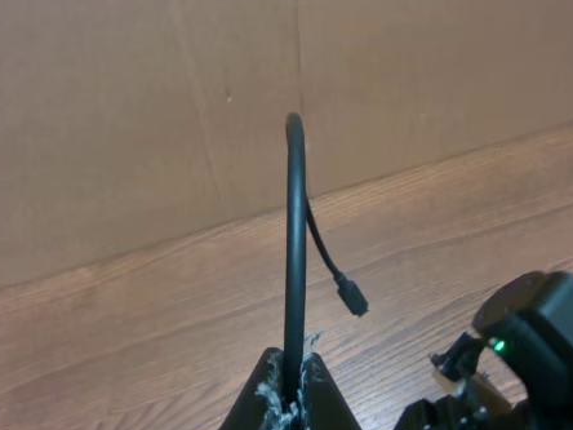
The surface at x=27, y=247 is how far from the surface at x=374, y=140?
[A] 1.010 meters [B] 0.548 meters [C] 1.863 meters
[B]
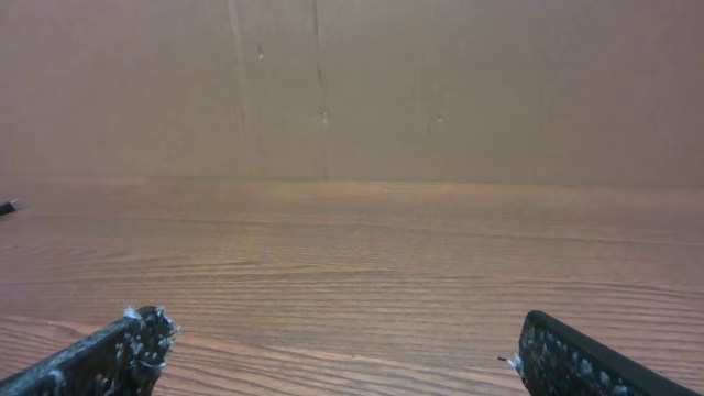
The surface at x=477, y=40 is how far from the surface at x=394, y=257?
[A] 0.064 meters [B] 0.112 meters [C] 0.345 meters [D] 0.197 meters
[C]
